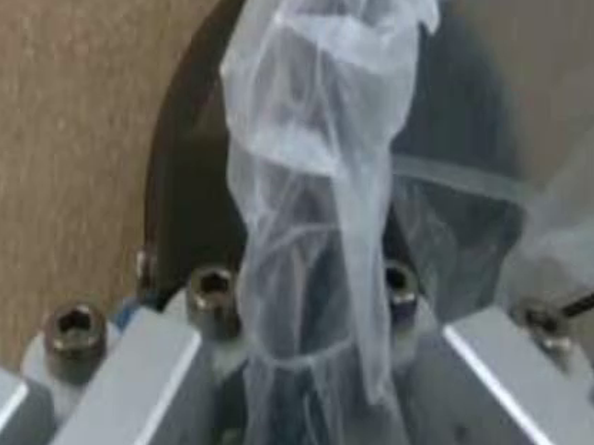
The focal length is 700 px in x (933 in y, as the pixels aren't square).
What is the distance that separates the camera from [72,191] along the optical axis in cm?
39.7

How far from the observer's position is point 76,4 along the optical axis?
16.27 inches

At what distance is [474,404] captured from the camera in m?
0.091

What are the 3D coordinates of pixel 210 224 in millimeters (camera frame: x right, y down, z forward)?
(-15, 0, 118)

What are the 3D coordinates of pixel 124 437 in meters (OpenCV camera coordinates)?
(-0.019, 0.017, 0.076)

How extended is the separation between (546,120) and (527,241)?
0.038m

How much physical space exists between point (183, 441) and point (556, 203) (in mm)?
225

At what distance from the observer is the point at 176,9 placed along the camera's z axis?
0.436 meters

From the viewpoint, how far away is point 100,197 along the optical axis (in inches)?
15.88

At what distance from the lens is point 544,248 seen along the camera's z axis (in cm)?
28.3

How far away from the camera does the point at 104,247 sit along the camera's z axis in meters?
0.401

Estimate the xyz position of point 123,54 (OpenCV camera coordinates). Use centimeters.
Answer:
(-10.8, -7.8, 42.0)

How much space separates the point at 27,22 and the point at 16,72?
0.083 ft

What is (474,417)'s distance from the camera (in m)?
0.092

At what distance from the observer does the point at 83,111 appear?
0.406 metres
